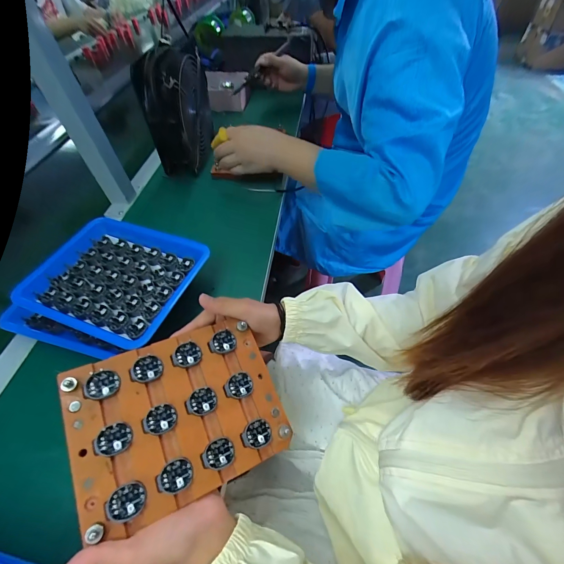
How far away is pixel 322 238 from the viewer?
2.328 ft

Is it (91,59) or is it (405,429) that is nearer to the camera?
(405,429)

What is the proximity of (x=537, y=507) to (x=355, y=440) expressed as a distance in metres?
0.227

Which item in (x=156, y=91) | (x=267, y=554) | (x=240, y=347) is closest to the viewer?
(x=267, y=554)

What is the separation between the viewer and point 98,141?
0.498 metres

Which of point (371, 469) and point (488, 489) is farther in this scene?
point (371, 469)

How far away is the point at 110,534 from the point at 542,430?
0.320 metres

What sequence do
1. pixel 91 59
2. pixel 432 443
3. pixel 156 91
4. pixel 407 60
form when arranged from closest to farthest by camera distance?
pixel 432 443 → pixel 407 60 → pixel 156 91 → pixel 91 59

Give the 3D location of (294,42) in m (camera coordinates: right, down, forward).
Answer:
(0.034, -0.676, 0.834)

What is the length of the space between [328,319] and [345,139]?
50.7 centimetres

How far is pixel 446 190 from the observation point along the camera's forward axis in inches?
23.98

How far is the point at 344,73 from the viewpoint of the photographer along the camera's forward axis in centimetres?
45.1

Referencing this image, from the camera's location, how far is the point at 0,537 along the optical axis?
0.912 feet

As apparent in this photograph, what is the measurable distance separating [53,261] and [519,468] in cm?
53.8

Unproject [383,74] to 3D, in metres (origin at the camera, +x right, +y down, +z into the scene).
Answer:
(0.143, -0.293, 0.416)

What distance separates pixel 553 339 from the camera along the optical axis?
0.156 meters

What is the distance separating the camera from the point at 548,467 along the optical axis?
0.166 m

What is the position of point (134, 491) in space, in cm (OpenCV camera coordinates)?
(-12.6, 17.9, 25.1)

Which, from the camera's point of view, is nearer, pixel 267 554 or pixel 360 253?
pixel 267 554

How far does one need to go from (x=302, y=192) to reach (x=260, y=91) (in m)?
0.355

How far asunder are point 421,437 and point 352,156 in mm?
402

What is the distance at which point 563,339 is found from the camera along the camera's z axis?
15.2 cm

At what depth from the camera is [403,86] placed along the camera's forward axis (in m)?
0.402
